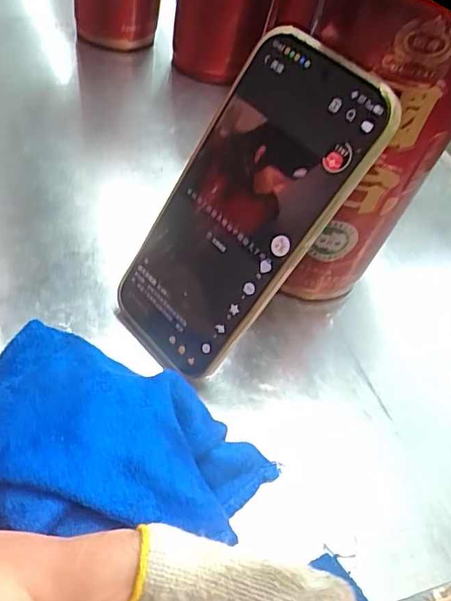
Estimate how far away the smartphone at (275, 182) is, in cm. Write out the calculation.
Opposite edges: (347, 59), (153, 353)
Actual size across the line of sight ≈ 16.5 cm
Apparent size = sqrt((347 - 153)^2 + (353 - 59)^2) = 352 px
Focal length ≈ 540 px
Depth = focal length * actual size / apparent size = 540 * 16.5 / 352 = 25.3 cm
